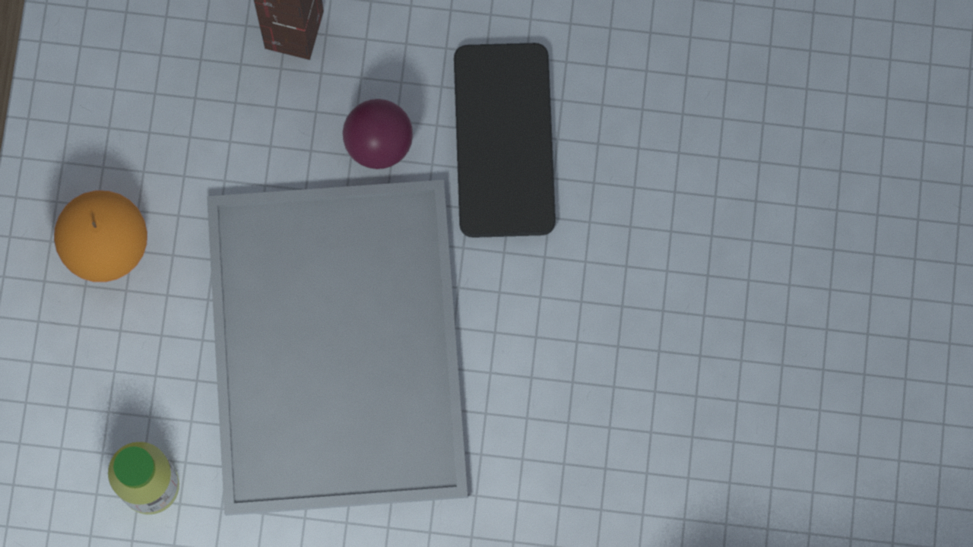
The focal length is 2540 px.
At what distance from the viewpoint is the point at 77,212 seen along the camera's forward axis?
6.522ft

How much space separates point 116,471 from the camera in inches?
74.81

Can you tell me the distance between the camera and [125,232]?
6.520 ft

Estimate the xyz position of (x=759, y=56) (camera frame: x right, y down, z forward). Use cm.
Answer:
(22.5, -17.8, 209.1)

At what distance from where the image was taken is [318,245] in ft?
6.718

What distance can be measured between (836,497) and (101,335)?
599 mm

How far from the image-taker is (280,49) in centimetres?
207.4

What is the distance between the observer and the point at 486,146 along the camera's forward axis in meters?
2.062

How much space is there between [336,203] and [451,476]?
0.240 m

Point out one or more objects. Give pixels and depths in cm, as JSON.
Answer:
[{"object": "ball", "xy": [377, 134], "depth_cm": 201.3}, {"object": "tray", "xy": [335, 348], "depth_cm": 203.0}]

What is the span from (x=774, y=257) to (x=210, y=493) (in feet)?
1.607

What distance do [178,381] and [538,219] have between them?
12.45 inches

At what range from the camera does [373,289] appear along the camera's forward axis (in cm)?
204.1

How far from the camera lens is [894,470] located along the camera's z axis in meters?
2.020

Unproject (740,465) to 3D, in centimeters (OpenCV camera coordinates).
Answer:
(20.1, 15.2, 201.9)
